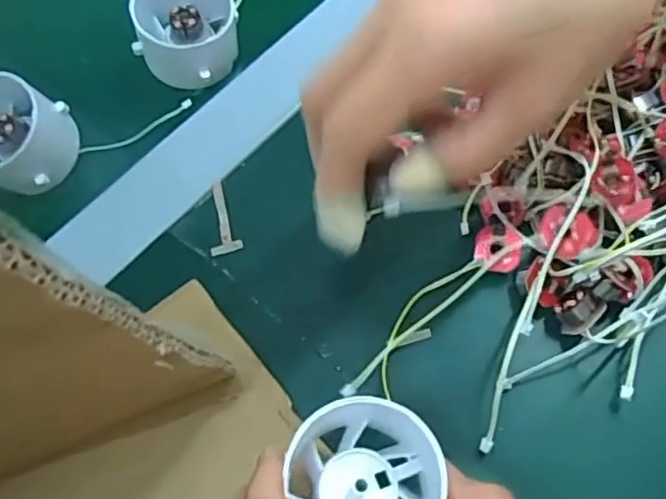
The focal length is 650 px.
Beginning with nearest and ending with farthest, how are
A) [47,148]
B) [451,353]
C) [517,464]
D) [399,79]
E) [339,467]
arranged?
1. [399,79]
2. [339,467]
3. [517,464]
4. [451,353]
5. [47,148]

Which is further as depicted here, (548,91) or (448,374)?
(448,374)

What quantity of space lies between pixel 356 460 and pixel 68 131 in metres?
0.222

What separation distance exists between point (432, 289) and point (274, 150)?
0.106 metres

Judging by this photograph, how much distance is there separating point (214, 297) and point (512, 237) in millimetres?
132

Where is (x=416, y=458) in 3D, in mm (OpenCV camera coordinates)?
(29, 72, 221)

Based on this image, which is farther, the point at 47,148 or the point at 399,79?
the point at 47,148

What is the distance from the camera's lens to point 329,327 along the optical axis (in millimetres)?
280

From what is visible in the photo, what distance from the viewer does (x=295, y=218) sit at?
0.305 meters

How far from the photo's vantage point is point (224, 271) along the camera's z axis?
295mm

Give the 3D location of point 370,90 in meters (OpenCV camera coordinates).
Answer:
(0.011, -0.046, 0.187)

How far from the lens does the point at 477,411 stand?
26.1cm

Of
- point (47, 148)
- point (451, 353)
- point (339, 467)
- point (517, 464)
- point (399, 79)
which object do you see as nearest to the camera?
point (399, 79)

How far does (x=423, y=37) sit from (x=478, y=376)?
5.79 inches

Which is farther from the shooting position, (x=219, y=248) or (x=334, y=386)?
(x=219, y=248)

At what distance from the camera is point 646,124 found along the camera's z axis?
28.0 centimetres

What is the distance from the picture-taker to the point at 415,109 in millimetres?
189

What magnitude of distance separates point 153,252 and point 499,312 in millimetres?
157

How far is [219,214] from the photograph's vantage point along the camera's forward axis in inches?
12.12

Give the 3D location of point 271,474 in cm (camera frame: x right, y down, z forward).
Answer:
(-1.7, 6.5, 18.6)

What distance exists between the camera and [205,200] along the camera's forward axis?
31.1 centimetres

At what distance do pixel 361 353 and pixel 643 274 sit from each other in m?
0.120

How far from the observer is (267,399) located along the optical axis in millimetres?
259
